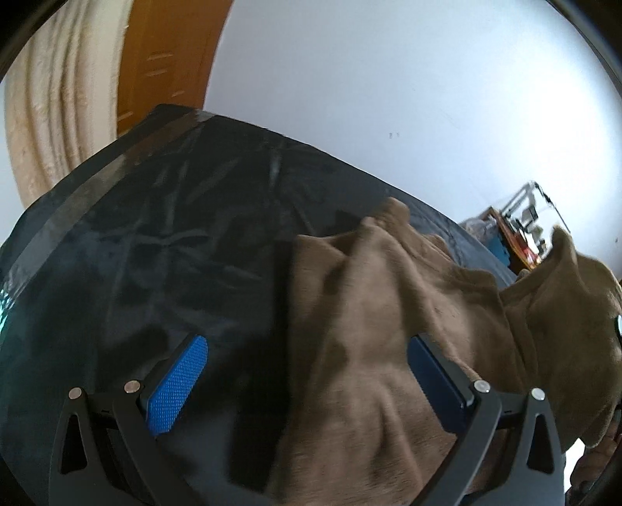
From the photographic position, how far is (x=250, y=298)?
7.10 inches

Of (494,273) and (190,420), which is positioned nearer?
(190,420)

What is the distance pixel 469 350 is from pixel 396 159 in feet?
4.78

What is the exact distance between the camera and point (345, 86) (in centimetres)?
105.7

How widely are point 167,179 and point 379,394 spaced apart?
0.910 ft

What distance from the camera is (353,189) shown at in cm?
33.3

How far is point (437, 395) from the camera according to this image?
0.07 meters

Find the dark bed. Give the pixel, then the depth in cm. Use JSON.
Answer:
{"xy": [156, 253], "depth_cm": 16.9}

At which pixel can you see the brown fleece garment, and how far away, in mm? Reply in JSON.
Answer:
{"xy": [389, 331], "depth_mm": 168}

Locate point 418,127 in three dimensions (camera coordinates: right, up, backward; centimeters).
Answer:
(66.7, 83.3, -117.2)

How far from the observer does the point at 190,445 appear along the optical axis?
0.10 meters

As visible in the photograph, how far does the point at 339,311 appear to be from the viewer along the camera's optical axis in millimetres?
162

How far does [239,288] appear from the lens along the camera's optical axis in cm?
18.2

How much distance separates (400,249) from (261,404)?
172 millimetres

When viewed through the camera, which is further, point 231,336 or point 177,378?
point 231,336

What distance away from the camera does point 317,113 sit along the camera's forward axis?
3.959 ft

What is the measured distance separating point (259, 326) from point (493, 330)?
0.27 metres

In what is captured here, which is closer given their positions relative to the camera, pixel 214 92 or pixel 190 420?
pixel 190 420

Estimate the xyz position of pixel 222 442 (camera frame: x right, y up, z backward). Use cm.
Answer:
(-5.3, -10.9, -11.3)
